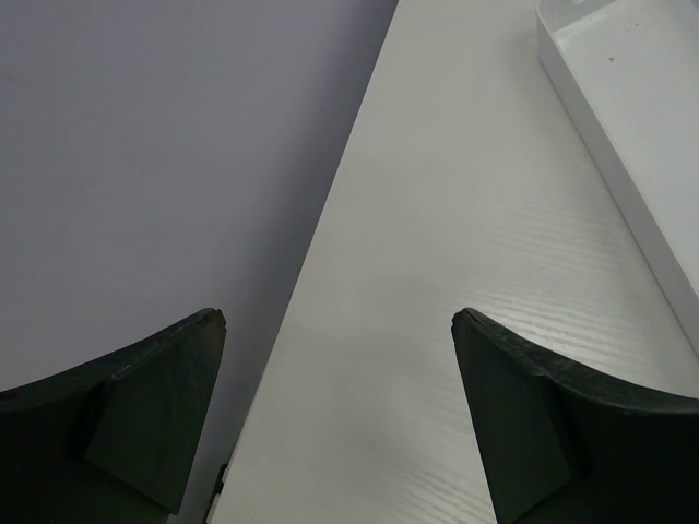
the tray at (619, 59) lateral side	Right
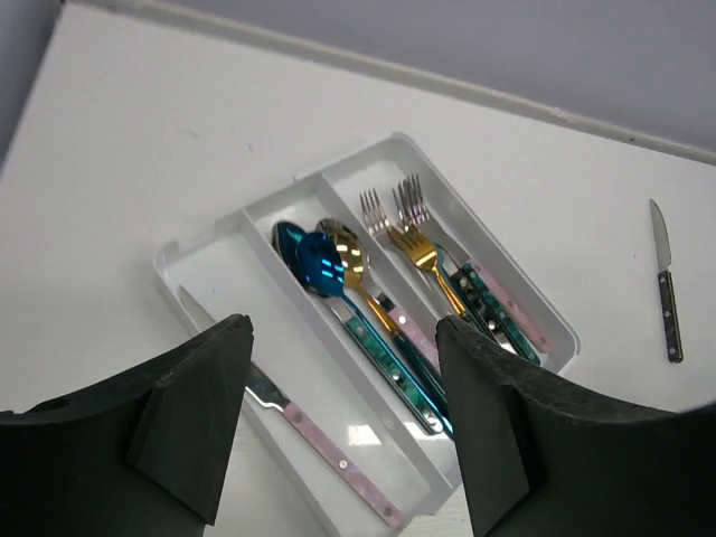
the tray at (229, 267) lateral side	Left
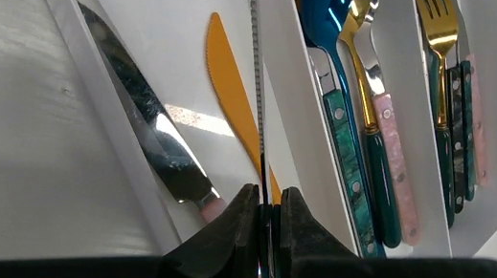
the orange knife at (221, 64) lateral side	Left
